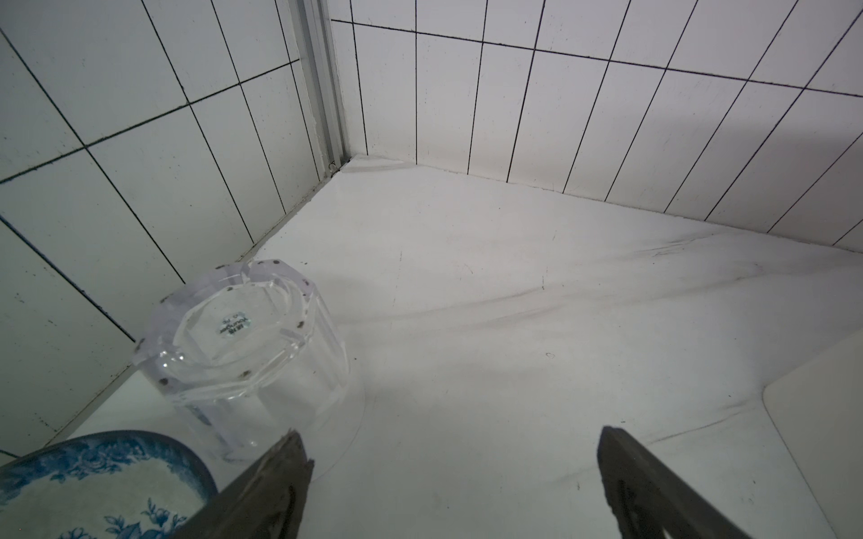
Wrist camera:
Prompt: What is the up/down distance the TCP must travel in the tool frame to align with the blue-and-white bowl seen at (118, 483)?
Options: up: 64 mm | down: 64 mm
Response: down: 64 mm

Prompt: Is the gripper going to be short of the blue-and-white bowl even after moving 10 mm in the direction it points?
Options: Yes | No
Response: Yes

Prompt: How much do the fingers need to go left or right to get in line with the blue-and-white bowl?
Options: left: 159 mm | right: 159 mm
Response: left: 159 mm

